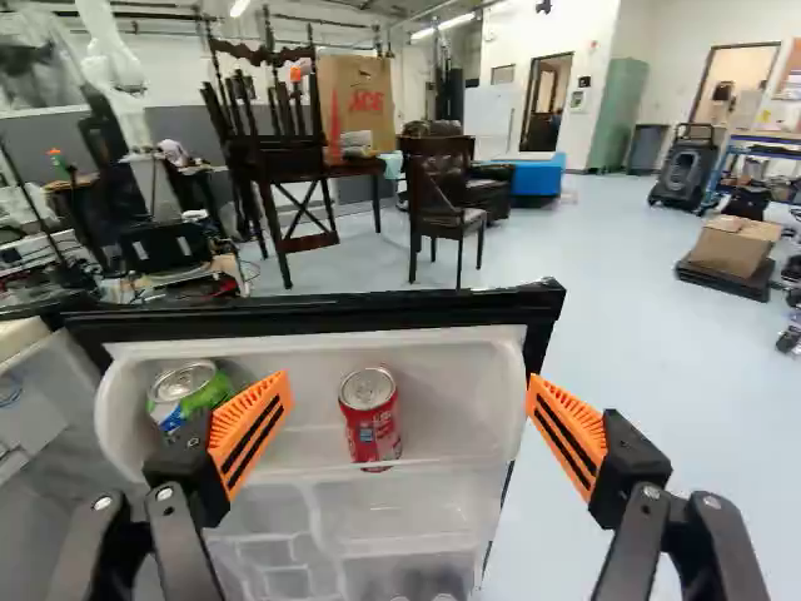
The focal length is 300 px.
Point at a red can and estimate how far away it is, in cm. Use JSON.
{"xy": [372, 420], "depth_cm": 26.5}
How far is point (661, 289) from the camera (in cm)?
196.5
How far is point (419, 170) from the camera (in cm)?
181.7
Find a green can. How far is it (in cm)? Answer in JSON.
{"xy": [189, 395], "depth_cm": 25.2}
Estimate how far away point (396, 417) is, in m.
0.283
